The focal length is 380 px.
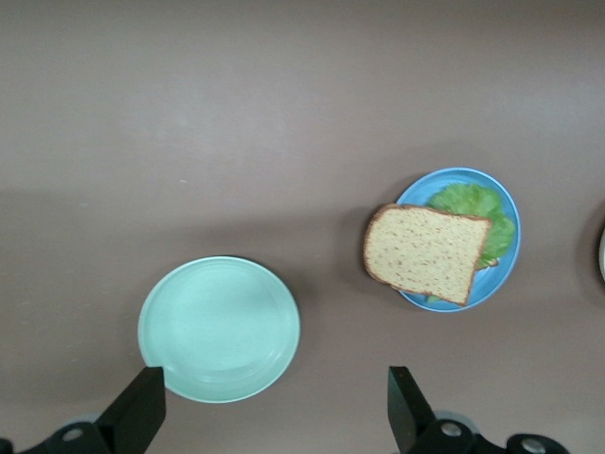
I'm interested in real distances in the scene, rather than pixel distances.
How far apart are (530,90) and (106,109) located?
549mm

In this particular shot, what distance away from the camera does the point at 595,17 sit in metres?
0.515

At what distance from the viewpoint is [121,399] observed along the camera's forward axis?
0.401ft

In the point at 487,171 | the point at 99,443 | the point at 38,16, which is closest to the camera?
the point at 99,443

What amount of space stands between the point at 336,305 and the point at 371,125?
0.247m

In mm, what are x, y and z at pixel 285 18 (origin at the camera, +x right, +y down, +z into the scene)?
(-21, -252, 457)

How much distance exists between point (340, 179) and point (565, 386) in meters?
0.505

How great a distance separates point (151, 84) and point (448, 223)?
0.395 meters

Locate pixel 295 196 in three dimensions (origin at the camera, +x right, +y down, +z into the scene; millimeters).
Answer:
(-10, -40, 493)

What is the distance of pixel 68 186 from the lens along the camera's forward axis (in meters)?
0.449

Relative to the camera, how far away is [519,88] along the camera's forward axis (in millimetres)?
515

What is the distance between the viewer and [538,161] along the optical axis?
1.762 feet

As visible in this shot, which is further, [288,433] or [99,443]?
[288,433]

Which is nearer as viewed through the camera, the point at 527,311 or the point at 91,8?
the point at 91,8

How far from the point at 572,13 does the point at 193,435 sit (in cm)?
77.4

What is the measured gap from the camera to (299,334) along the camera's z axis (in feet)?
1.637

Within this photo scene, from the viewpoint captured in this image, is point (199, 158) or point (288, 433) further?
point (288, 433)

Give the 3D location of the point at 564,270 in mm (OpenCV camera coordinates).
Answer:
(398, 66, 571)

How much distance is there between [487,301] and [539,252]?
0.107 meters

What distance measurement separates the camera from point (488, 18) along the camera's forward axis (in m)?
0.494

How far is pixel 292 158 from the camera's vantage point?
48.4 cm

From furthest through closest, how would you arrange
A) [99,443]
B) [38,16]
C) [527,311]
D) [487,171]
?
[527,311]
[487,171]
[38,16]
[99,443]

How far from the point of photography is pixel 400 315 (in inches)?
21.39
